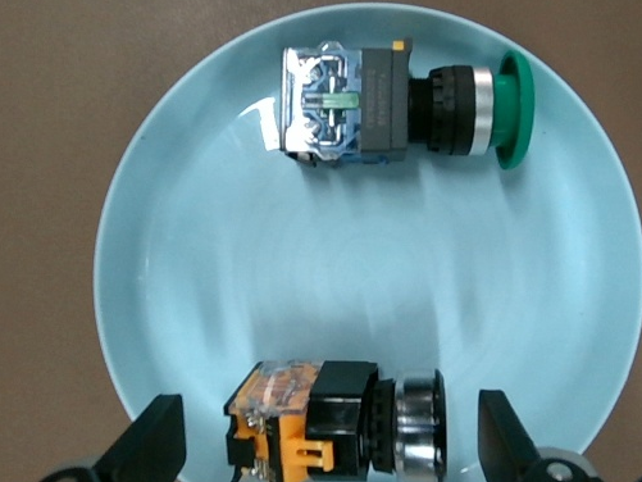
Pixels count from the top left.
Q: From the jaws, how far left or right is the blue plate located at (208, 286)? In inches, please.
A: left by 1.8 inches
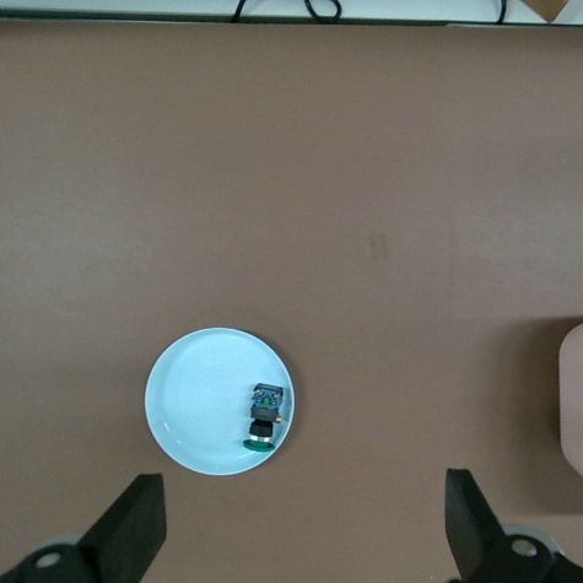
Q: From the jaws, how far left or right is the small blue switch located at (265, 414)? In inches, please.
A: left by 3.1 inches
